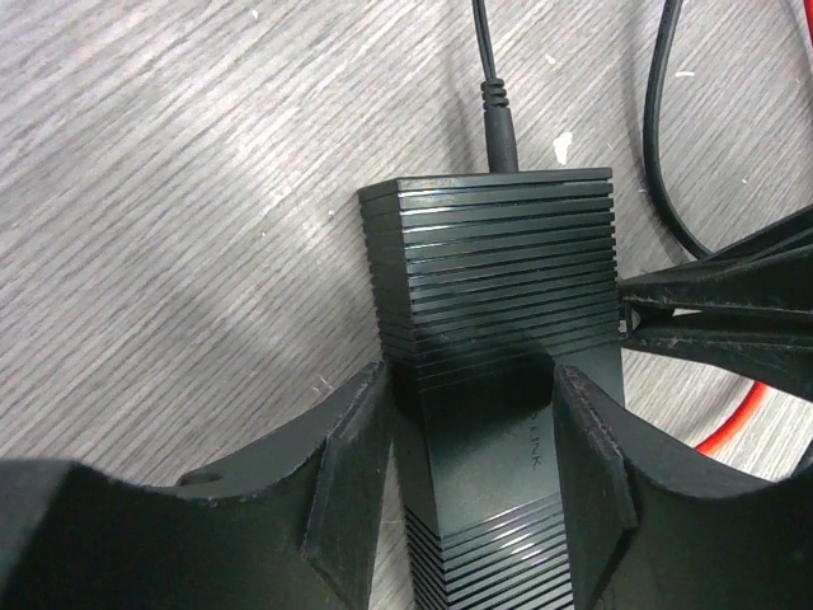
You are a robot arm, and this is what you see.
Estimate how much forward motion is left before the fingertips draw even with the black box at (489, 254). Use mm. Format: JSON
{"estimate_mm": 17}

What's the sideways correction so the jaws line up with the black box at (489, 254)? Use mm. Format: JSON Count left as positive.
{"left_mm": -5}

